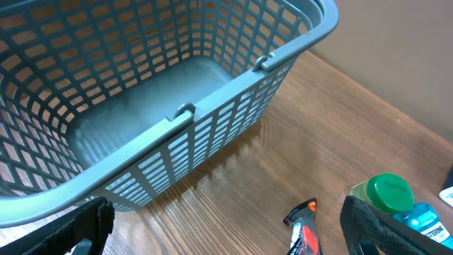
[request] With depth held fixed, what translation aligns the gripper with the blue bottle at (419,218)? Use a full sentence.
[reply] To line the gripper up with the blue bottle at (419,218), it should move 305 millimeters right and 214 millimeters down.
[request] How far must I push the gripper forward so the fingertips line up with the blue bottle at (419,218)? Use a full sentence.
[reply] The remaining forward travel before the fingers are even with the blue bottle at (419,218) is 190 millimeters.
